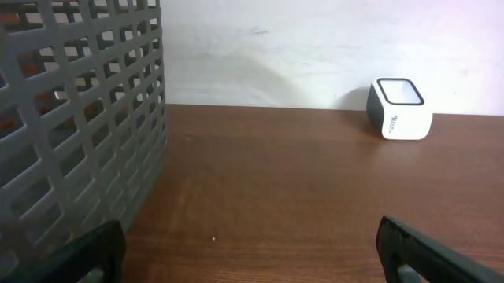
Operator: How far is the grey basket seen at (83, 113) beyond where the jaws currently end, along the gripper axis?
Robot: about 10.2 cm
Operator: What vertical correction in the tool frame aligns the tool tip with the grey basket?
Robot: up 1.0 cm
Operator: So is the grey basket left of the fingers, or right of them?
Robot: left
